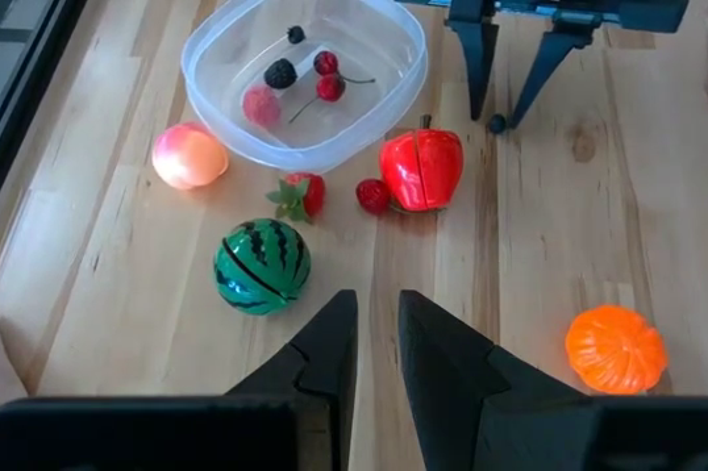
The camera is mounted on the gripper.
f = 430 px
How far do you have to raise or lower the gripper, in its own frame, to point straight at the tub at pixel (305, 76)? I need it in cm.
6 up

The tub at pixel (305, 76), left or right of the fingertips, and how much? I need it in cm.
5 left

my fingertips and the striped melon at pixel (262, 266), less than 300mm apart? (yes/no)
yes

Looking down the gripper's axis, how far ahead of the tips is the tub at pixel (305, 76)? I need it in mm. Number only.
300

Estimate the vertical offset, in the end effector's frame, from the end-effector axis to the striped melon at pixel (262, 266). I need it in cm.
5 down

